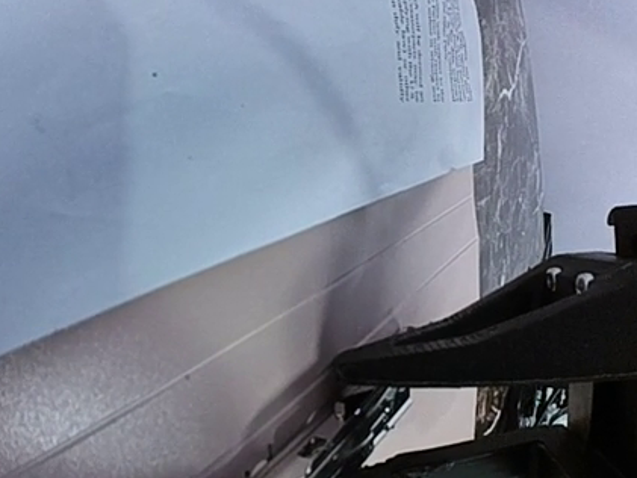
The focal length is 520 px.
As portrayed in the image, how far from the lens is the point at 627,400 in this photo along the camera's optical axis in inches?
4.64

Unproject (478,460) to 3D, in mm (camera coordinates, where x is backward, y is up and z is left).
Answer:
(-135, -63, -47)

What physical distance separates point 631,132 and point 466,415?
0.451 metres

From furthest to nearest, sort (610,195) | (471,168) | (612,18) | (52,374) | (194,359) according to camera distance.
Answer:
(610,195)
(612,18)
(471,168)
(194,359)
(52,374)

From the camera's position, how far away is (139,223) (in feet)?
0.240

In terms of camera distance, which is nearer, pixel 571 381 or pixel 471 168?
pixel 571 381

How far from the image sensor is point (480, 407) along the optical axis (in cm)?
27.9

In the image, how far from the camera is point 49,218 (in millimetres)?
60

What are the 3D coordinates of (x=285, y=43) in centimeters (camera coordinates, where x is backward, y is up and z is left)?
(-10.2, 4.1, 0.6)

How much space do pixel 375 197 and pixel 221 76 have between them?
0.219ft

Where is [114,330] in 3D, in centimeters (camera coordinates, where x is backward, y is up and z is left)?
(-6.9, -1.3, 2.9)

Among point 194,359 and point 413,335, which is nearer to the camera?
point 194,359

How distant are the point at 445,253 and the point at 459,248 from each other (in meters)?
0.021

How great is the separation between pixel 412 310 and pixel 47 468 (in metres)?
0.133

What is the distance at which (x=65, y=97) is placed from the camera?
6.1cm

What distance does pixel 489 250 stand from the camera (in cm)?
28.0

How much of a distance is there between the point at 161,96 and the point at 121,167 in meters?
0.014

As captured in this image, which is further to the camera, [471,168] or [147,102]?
[471,168]

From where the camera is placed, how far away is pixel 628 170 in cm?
54.7

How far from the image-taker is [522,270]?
0.409 m

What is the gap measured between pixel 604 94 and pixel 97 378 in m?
0.604

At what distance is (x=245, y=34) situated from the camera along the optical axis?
3.61 inches

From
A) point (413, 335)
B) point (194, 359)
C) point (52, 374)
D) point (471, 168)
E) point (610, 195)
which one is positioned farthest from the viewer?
point (610, 195)
